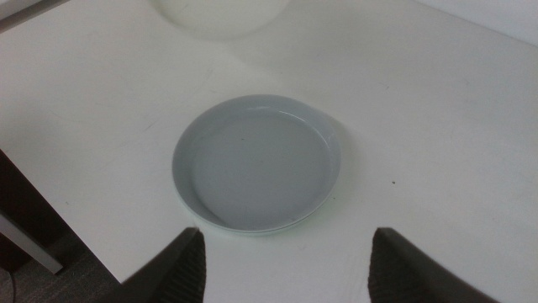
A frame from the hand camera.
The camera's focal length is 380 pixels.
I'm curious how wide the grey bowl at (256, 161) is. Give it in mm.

180 millimetres

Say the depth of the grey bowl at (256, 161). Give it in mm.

428 millimetres

